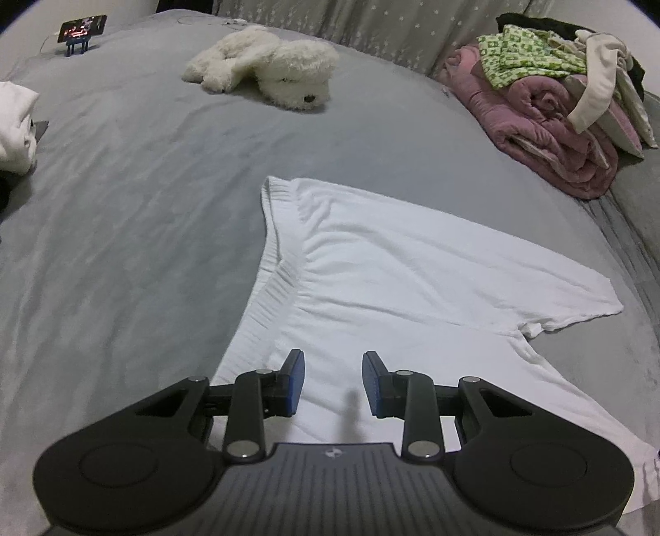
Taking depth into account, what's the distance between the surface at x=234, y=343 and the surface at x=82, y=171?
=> About 24.9 cm, straight-line.
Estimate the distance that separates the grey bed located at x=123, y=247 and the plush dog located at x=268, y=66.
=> Estimated: 35.7 cm.
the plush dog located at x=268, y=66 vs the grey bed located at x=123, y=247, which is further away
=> The plush dog is more distant.
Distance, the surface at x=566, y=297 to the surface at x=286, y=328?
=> Roughly 41.5 cm in a straight line.
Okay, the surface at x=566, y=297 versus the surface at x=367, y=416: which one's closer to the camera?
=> Looks like the surface at x=367, y=416.
